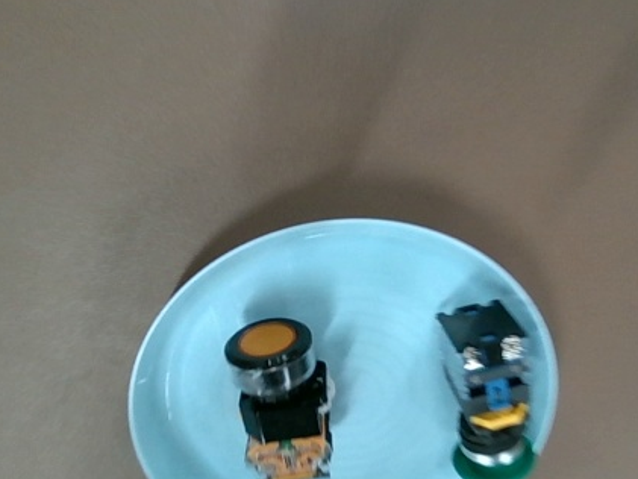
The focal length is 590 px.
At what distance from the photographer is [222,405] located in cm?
26.9

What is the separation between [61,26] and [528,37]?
16.3 cm

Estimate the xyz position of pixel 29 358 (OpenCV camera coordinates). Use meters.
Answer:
(-0.122, 0.051, 0.259)

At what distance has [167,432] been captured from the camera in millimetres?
267

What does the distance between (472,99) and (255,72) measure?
0.265ft

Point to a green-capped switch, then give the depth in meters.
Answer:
(490, 390), 0.226 meters

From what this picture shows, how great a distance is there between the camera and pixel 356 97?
0.731 feet

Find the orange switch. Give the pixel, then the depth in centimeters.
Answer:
[281,400], 23.0 centimeters

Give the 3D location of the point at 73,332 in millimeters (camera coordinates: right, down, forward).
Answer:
(-102, 40, 255)

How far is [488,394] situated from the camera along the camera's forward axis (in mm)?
226

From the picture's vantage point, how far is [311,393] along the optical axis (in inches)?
9.18

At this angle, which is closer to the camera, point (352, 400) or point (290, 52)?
point (290, 52)

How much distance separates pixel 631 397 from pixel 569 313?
0.064m

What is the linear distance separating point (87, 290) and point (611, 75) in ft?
0.735

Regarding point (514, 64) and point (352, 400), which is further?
point (352, 400)

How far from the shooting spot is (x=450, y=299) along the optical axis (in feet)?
0.815

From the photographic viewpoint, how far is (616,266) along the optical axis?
24.8cm

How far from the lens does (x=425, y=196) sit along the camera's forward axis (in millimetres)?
237

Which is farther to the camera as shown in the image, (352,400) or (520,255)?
(352,400)
